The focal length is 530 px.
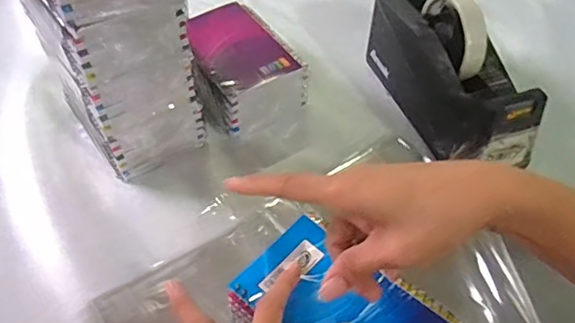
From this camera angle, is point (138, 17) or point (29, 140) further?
point (29, 140)

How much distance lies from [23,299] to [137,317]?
0.096 meters

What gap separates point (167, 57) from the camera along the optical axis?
17.05 inches

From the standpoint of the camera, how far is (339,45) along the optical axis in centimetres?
62.9

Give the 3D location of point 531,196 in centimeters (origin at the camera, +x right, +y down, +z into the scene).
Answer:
(12.8, 1.9, 28.6)

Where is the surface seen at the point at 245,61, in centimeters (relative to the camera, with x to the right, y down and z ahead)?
(-4.2, -9.9, 53.2)

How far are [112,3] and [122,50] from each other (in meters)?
0.038

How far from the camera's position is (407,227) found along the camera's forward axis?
0.954 feet

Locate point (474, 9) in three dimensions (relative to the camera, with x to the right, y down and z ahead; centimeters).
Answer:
(16.2, -13.2, 47.5)

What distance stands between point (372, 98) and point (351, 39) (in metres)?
0.099

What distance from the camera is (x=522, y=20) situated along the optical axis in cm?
67.0

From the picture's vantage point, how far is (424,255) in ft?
0.954

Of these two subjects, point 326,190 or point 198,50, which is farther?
point 198,50

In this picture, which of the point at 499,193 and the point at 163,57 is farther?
the point at 163,57

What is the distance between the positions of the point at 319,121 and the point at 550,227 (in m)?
0.297

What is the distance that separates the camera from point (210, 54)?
0.532m

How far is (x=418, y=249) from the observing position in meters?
0.291

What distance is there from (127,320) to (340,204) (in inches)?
8.19

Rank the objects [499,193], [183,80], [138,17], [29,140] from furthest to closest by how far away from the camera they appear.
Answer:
[29,140]
[183,80]
[138,17]
[499,193]

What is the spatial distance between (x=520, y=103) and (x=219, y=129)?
28.0cm

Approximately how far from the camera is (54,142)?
1.726 feet

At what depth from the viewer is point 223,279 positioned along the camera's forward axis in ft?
1.415

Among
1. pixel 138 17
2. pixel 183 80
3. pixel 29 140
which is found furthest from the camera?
pixel 29 140
